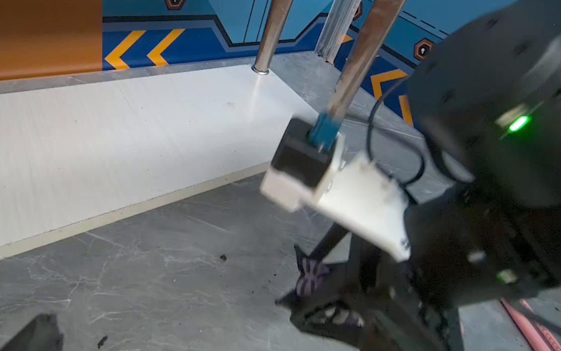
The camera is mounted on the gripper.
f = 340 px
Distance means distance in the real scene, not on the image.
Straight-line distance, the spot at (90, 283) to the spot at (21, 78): 38.4 centimeters.
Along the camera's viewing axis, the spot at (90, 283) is 30.8 centimeters out.
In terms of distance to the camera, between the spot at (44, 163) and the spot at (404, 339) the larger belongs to the spot at (44, 163).
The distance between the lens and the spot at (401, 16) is 79.0 centimeters.
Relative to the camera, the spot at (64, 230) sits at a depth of 26.9 centimeters.
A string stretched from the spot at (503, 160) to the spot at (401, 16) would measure 73.0 centimeters.
